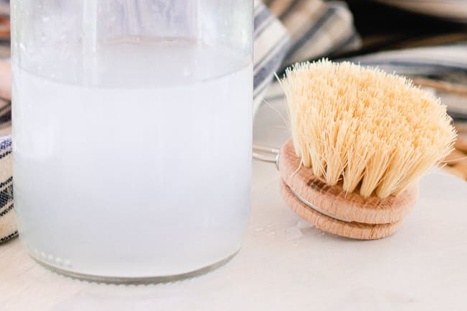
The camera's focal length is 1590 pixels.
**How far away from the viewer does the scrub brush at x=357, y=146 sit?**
49.7 centimeters

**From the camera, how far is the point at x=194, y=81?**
49.3 centimeters

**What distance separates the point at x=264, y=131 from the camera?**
61.1 centimeters

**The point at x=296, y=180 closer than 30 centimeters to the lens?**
no

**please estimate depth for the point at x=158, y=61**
50.4 centimeters

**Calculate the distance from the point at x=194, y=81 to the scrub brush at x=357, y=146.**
5.5 centimeters

